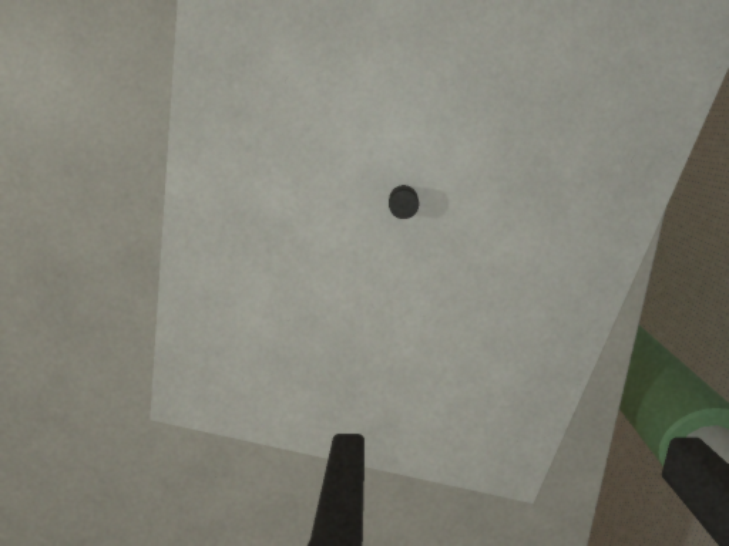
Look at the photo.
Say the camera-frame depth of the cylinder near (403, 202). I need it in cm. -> The camera is 38.3 cm from the cylinder near (403, 202).
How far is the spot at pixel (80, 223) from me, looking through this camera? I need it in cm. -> Roughly 43.5 cm.
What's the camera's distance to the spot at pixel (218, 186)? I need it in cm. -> Looks like 41.4 cm.
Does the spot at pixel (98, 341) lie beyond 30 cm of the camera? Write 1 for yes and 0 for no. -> 1
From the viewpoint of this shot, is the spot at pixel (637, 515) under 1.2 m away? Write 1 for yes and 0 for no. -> 1
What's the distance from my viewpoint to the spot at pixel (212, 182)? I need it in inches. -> The spot at pixel (212, 182) sits about 16.3 in away.
